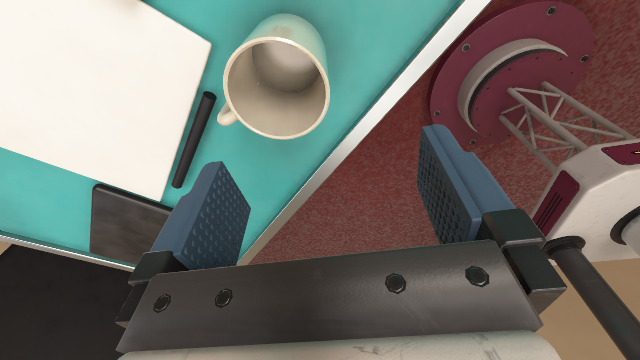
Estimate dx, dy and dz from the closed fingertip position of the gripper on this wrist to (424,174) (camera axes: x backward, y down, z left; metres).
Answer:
(0.015, 0.001, -0.046)

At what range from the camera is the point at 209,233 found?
0.345ft

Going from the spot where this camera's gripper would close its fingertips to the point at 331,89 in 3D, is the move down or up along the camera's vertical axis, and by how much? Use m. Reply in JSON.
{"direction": "up", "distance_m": 0.106}

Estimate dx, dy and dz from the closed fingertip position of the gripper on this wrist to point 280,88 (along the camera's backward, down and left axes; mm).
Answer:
(-167, -104, 49)

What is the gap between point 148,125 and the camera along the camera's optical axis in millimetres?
333

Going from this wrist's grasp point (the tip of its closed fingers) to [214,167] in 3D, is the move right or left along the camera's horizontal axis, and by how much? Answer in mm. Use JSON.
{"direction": "left", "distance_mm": 53}

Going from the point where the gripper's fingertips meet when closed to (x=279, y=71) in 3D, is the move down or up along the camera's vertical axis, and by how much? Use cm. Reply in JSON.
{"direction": "up", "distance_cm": 11.9}

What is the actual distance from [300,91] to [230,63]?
0.12 metres

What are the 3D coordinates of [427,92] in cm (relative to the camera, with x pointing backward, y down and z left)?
(-104.9, -36.4, -44.7)

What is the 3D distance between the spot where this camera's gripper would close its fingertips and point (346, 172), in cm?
123.8

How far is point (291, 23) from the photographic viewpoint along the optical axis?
0.719 feet

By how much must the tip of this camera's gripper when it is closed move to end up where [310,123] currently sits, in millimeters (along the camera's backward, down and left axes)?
(-105, -49, 11)

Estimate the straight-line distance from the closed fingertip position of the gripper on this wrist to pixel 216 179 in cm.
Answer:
5.2

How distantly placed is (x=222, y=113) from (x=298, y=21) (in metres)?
0.11

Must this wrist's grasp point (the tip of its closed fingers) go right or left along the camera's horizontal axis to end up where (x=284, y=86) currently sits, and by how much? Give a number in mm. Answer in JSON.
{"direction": "left", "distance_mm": 44}

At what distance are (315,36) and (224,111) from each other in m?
0.12

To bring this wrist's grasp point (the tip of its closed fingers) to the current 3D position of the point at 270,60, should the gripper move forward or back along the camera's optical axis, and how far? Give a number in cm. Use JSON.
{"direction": "forward", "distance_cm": 14.5}

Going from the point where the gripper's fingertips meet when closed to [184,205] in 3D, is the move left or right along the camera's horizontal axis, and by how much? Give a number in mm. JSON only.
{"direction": "left", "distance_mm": 58}

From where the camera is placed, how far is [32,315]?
3.236 feet

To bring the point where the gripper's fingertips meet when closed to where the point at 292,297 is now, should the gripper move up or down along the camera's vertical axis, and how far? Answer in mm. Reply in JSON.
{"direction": "down", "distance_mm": 32}
